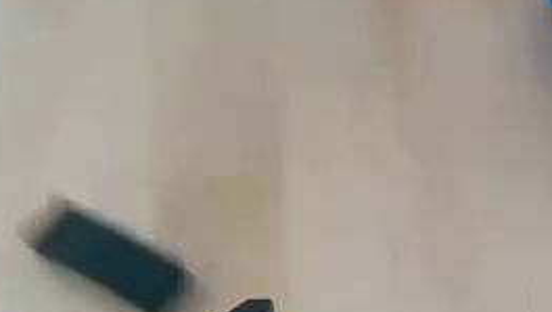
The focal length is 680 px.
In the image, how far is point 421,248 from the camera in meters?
0.227

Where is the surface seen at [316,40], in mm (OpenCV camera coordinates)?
(18, -48, 289)

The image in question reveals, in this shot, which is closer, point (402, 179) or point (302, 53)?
point (402, 179)

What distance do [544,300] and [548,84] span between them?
9.2 centimetres

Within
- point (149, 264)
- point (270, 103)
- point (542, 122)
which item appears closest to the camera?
point (149, 264)

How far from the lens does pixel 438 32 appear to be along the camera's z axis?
11.10 inches

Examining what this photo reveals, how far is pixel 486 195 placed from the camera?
234mm

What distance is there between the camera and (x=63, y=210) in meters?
0.245

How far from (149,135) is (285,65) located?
61mm

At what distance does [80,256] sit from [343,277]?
8.7 centimetres

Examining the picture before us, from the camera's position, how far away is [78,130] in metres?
0.280

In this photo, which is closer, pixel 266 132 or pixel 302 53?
pixel 266 132

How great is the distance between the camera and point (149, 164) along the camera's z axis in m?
0.265

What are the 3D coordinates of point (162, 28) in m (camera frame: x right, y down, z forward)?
(-0.047, -0.054, 0.306)

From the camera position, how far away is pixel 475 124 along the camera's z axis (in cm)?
25.3

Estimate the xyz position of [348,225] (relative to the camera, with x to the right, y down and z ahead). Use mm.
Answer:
(26, 24, 237)

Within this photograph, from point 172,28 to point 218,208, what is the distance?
9.5cm

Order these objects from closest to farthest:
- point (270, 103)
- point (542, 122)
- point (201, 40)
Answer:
1. point (542, 122)
2. point (270, 103)
3. point (201, 40)

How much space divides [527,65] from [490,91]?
0.066 feet

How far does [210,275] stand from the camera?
0.768ft

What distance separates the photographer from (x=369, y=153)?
25.3cm

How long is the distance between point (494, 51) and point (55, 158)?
0.178 meters

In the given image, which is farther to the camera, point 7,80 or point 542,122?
point 7,80
